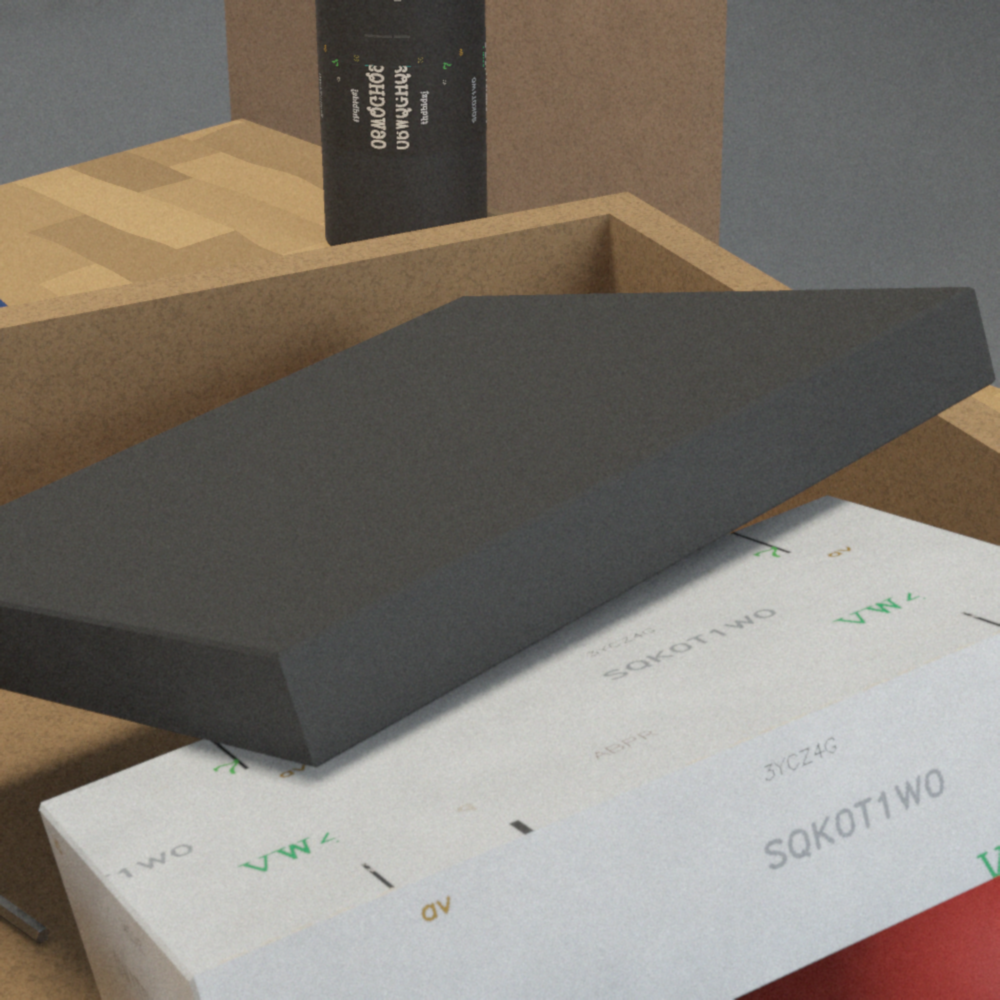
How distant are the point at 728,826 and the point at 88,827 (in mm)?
112

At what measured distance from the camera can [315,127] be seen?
7.543 feet

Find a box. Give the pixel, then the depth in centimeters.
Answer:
[449,499], 48.2 centimeters

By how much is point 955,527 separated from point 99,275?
1.285ft

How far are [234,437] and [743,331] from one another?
0.406 ft

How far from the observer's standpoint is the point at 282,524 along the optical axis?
49.8cm

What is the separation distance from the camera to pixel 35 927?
0.529m

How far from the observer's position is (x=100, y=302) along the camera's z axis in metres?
0.663

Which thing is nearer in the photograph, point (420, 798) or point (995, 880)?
point (420, 798)

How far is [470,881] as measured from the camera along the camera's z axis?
37.7 centimetres

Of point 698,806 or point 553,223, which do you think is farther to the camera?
point 553,223

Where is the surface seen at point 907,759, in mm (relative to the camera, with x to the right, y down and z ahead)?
(66, 42, 406)

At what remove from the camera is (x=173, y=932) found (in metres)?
0.378

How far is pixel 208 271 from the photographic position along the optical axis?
682 millimetres

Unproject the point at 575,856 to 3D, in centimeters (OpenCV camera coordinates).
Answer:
(1.2, 5.5, 38.4)

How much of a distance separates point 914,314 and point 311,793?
17.5 cm

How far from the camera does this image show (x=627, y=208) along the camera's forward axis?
2.376ft

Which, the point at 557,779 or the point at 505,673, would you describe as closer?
the point at 557,779
